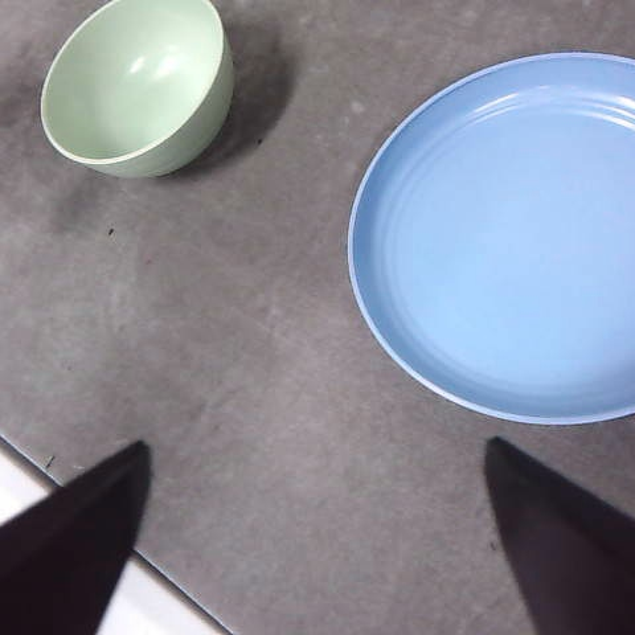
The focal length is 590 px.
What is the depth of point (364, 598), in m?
0.293
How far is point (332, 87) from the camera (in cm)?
39.6
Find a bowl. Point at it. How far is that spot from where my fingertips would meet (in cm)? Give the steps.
Where the fingertips would meet: pixel (322, 458), depth ≈ 12.3 cm
Bowl: pixel (138, 86), depth ≈ 44.0 cm
Forward = object depth - fingertip depth = 44.0 - 12.3 = 31.7 cm
Right of the fingertips ≈ -13.3 cm
Down from the fingertips ≈ -19.8 cm
Straight-line distance = √(forward² + right² + down²) = √(31.7² + (-13.3)² + (-19.8)²) = 39.7 cm
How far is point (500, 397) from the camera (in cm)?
29.0
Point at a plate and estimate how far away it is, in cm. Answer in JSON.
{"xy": [552, 232], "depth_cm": 31.4}
